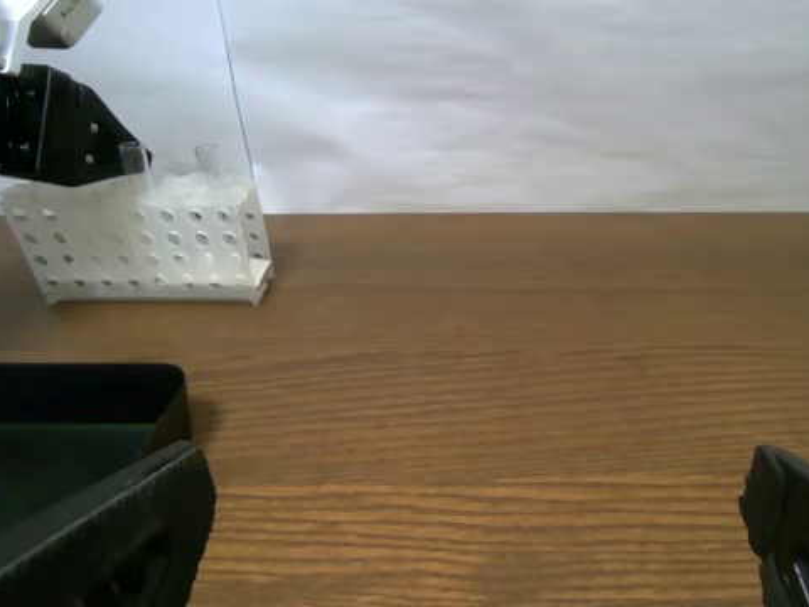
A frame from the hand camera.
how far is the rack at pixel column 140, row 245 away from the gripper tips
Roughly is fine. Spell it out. Forty-three centimetres.
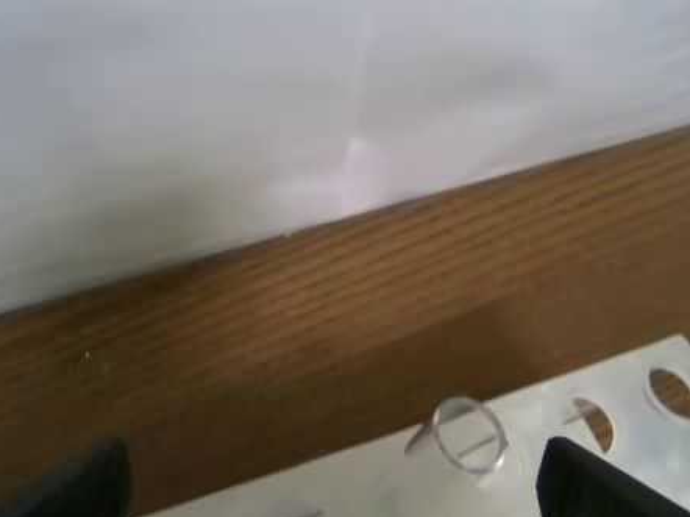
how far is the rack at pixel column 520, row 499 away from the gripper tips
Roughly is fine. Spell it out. Eight centimetres.
